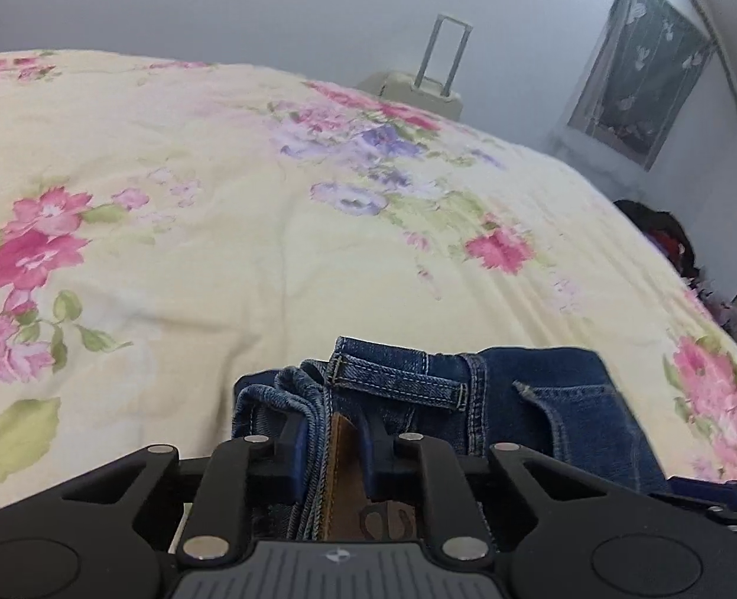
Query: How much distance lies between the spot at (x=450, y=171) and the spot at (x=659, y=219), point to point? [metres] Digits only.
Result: 2.375
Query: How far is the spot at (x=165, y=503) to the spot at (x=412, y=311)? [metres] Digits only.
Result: 0.264
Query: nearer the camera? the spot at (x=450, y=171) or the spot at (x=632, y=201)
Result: spot at (x=450, y=171)
